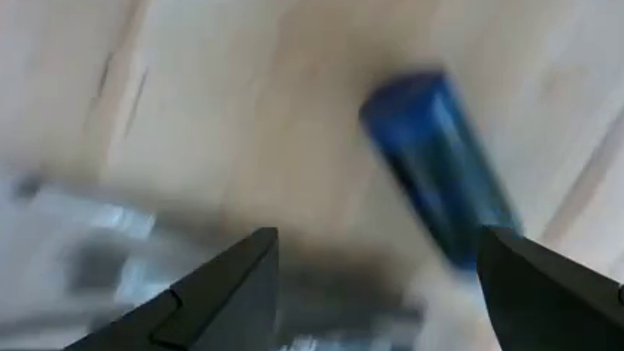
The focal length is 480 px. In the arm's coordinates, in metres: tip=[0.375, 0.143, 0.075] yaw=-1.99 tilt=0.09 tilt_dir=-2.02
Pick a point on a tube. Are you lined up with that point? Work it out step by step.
Tube: at (438, 189)
Going straight down, the gripper lands at: (353, 145)
Gap right in the picture ~ 0.026 m
Gap up in the picture ~ -0.007 m
Picture right, in the arm's axes = (cos(yaw), sin(yaw)) = (cos(-1.99), sin(-1.99)) = (-0.407, -0.913)
Picture up, in the arm's axes = (-sin(yaw), cos(yaw)) = (0.913, -0.407)
Move = gap right * picture right + gap up * picture up = 0.026 * (-0.407, -0.913) + (-0.007) * (0.913, -0.407) = (-0.017, -0.021) m
New position = tip + move = (0.375, 0.143) + (-0.017, -0.021) = (0.358, 0.122) m
Distance to move = sqrt((-0.017)**2 + (-0.021)**2) = 0.027 m
Lined up (within 0.02 m)? 0.027 >= 0.02, so no
